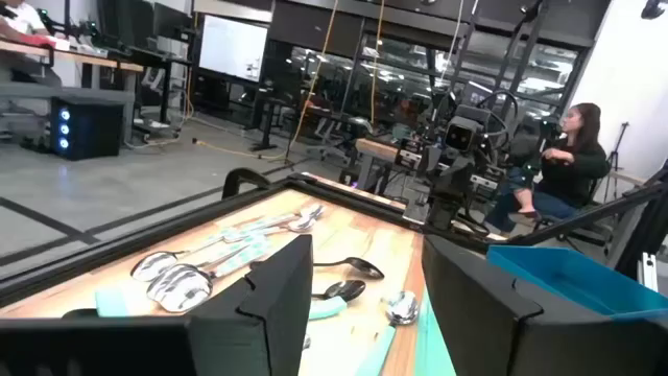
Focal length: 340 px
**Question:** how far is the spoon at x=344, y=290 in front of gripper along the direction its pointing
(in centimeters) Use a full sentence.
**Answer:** The axial distance from the jaws to the spoon at x=344, y=290 is 26.1 cm.

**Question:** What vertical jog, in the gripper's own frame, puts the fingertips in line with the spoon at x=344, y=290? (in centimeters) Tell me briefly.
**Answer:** It's 20.7 cm down.

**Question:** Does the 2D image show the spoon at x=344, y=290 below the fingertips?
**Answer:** Yes.

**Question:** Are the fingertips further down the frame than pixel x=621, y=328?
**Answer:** No.

